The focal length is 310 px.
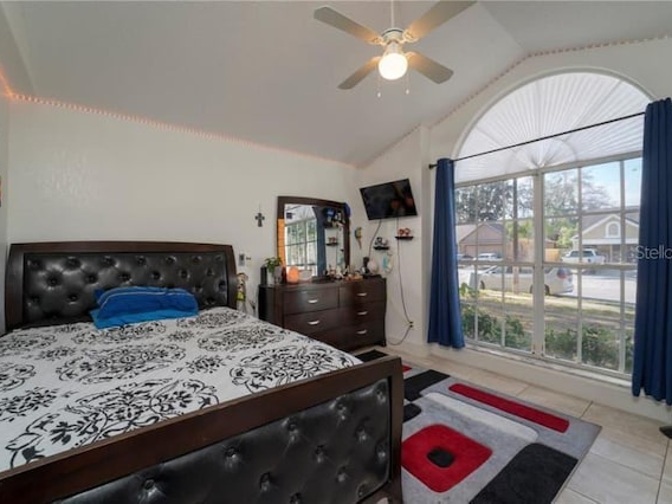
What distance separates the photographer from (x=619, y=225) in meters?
2.62

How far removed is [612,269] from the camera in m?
2.67

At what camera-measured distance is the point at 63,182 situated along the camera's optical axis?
2531 millimetres

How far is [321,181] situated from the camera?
13.4 feet

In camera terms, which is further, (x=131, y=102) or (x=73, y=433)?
(x=131, y=102)

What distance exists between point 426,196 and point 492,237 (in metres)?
0.88

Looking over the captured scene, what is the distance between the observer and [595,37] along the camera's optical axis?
255 centimetres

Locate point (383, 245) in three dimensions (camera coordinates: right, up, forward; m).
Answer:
(0.65, 0.09, 4.12)

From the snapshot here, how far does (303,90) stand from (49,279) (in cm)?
263

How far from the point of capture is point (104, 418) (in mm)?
949

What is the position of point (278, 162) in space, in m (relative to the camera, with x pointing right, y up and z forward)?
(-0.69, 1.08, 3.70)

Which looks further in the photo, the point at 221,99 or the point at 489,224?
the point at 489,224

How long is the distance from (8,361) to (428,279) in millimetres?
3562

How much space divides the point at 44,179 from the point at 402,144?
3591mm

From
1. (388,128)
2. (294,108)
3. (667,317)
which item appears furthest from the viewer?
(388,128)

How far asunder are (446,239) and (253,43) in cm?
262

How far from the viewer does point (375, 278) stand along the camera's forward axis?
13.0ft

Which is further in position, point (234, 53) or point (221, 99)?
point (221, 99)

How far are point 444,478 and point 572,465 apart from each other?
82cm

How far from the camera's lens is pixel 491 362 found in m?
3.27

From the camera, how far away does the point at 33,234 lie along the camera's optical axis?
7.96 ft

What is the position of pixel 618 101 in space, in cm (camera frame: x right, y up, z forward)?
(239, 128, 259)

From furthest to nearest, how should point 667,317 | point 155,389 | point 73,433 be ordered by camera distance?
point 667,317
point 155,389
point 73,433
